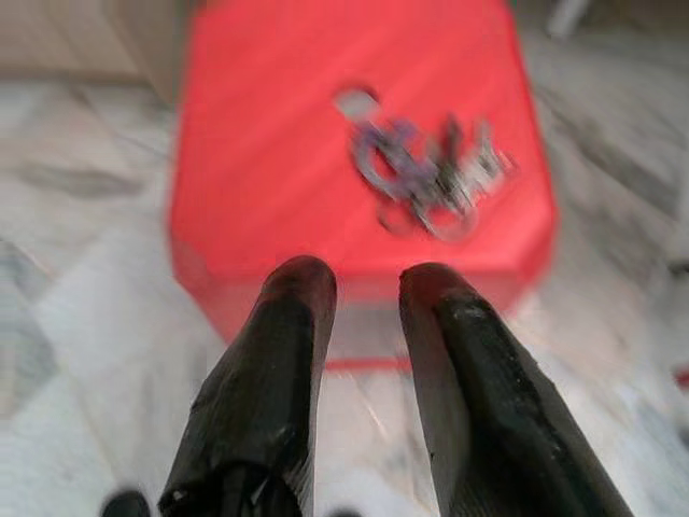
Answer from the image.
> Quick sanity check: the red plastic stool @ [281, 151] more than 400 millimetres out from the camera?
no
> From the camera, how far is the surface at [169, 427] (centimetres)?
I'd estimate 65.4 centimetres.
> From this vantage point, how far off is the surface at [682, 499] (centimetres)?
The camera is 60.5 centimetres from the surface at [682, 499].
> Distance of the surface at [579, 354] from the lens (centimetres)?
It's about 67.8 centimetres away.
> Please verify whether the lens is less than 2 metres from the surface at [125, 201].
yes
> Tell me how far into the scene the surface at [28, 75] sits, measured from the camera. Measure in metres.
Estimated at 0.832 metres.
